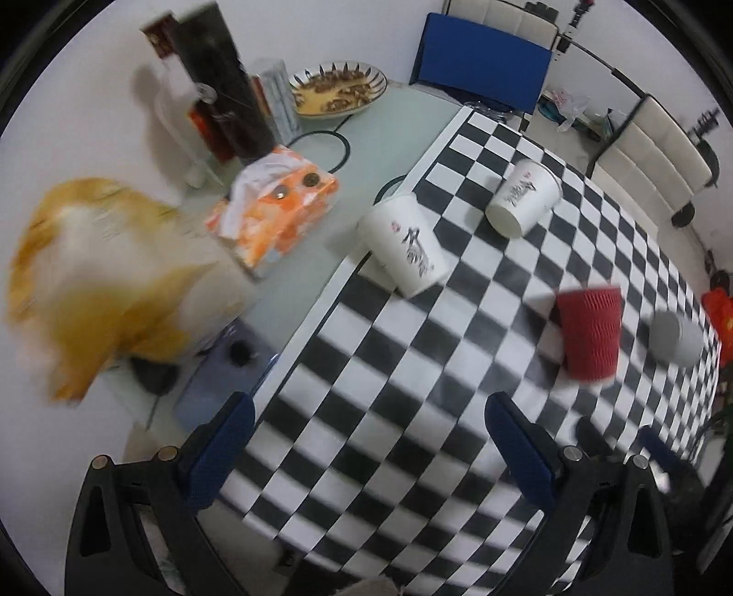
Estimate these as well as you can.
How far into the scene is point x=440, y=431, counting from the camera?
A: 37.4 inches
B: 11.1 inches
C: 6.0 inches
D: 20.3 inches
B

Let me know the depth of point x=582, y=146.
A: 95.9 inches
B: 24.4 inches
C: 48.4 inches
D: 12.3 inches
C

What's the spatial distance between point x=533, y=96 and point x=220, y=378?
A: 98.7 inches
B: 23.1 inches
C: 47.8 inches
C

